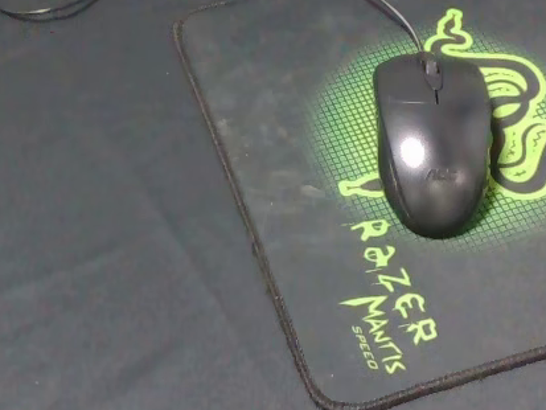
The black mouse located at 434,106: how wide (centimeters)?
5.3 cm
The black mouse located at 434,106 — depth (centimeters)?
40.3 cm
